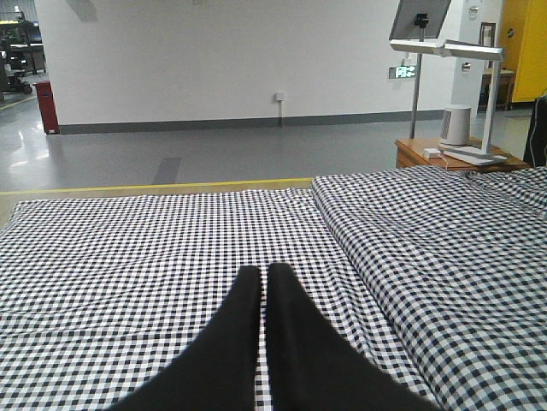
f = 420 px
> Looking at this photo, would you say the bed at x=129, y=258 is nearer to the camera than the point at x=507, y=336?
No
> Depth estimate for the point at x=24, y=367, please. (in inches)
29.0 in
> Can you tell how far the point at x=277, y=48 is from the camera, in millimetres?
4547 mm
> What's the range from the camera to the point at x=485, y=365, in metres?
0.612 m
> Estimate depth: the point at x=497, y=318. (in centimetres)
71.1 cm
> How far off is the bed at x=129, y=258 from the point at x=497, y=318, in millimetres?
827 mm
